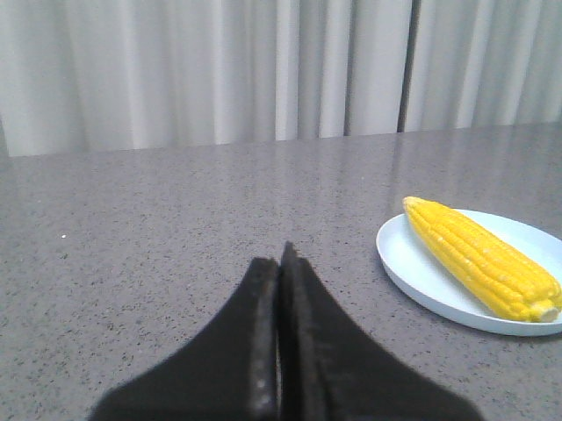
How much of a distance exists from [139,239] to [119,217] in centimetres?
6.1

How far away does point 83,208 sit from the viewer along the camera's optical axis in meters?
0.510

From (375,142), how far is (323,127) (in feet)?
0.326

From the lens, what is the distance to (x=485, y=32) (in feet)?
2.624

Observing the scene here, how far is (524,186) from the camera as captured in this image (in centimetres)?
59.9

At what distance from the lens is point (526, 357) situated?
0.305 m

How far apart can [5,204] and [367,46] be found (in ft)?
2.015

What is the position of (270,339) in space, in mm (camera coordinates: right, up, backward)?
(-2, -28, -81)

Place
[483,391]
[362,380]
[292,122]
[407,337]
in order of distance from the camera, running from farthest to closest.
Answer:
[292,122], [407,337], [483,391], [362,380]

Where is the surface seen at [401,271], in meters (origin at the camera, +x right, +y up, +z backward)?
(0.109, -0.073, -0.394)

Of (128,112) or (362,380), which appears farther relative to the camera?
(128,112)

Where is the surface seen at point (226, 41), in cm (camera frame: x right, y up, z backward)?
(-8.9, 23.9, -69.0)

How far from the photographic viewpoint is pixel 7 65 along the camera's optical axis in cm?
61.8

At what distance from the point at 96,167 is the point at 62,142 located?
0.103 metres

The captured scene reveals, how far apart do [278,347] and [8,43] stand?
67.5cm

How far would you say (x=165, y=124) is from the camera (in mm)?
728

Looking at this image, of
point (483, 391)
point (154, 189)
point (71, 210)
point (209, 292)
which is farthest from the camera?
point (154, 189)

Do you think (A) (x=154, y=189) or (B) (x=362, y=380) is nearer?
(B) (x=362, y=380)

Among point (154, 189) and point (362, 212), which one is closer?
point (362, 212)

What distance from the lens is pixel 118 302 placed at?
353 mm

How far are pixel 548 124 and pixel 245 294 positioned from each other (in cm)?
101.6

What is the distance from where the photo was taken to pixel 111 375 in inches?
11.14

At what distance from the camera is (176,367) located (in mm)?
67
